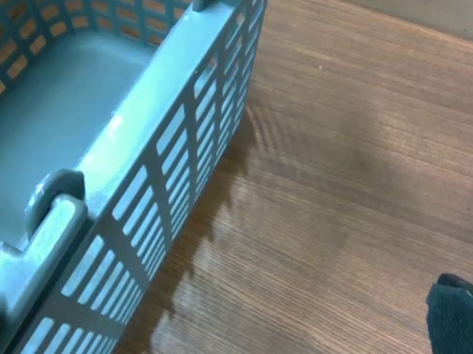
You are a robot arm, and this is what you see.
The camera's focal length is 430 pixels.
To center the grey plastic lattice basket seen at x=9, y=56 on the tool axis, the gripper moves 8.0 inches to the left and 1.4 inches down.
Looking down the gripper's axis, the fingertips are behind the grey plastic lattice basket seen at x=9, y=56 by 14.2 inches.
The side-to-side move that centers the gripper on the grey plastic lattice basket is 8.0 inches to the left.
